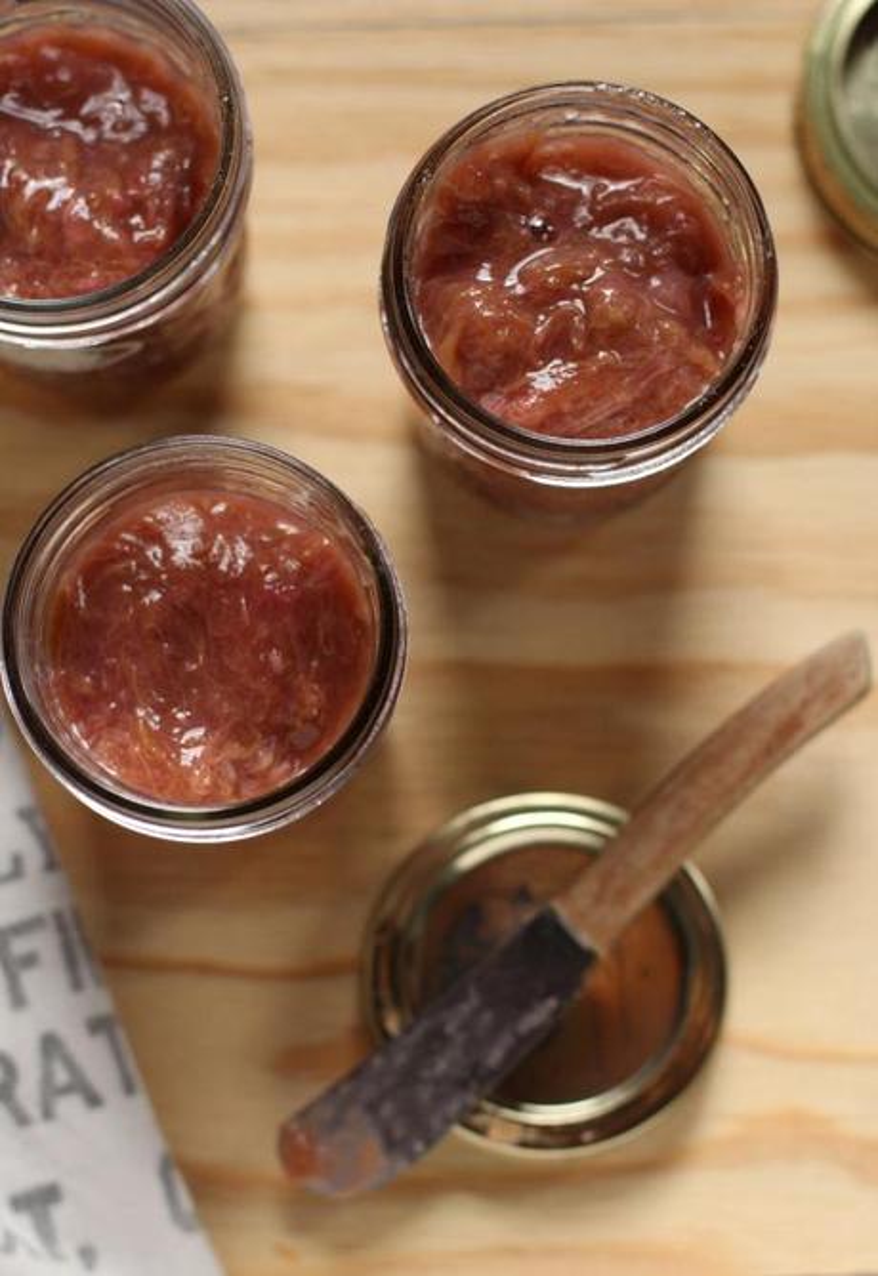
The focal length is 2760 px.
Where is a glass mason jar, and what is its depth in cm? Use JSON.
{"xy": [592, 456], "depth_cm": 50.3}
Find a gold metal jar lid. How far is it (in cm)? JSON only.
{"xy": [615, 1004], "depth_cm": 56.4}
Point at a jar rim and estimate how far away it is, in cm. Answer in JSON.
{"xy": [447, 386], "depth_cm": 50.5}
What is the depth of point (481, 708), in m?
0.562
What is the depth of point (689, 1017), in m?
0.560
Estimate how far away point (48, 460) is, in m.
0.562
